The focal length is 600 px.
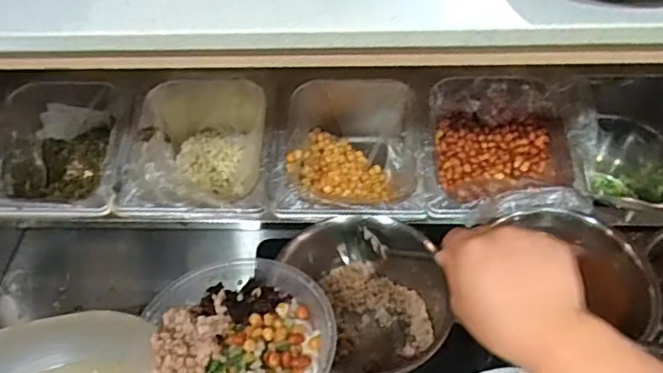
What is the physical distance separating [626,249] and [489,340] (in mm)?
229

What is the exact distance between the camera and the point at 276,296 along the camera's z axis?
0.465 meters

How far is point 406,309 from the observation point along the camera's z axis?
1.989ft

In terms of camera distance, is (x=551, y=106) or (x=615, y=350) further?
(x=551, y=106)

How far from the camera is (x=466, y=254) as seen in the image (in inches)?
14.86

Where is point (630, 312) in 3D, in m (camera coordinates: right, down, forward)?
(0.262, 0.110, 0.523)

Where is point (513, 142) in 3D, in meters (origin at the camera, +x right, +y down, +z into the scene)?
(0.199, -0.049, 0.652)

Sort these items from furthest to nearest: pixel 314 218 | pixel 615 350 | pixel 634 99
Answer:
pixel 634 99, pixel 314 218, pixel 615 350

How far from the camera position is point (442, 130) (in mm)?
663

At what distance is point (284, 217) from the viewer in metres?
0.600

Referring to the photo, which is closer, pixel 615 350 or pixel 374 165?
pixel 615 350

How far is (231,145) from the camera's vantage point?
2.428 feet

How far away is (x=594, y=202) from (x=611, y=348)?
0.957ft

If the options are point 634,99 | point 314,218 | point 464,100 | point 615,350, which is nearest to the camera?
point 615,350

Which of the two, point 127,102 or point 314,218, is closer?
point 314,218

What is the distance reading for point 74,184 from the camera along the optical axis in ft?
2.413

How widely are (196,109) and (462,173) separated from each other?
32.2 cm

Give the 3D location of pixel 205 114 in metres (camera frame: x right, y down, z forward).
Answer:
(-0.153, -0.087, 0.724)

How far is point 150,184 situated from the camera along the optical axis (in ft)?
2.001

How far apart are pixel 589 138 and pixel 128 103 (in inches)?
19.48

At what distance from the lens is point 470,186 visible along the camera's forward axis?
611mm

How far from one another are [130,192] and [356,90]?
26.8 centimetres

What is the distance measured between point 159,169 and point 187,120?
120mm
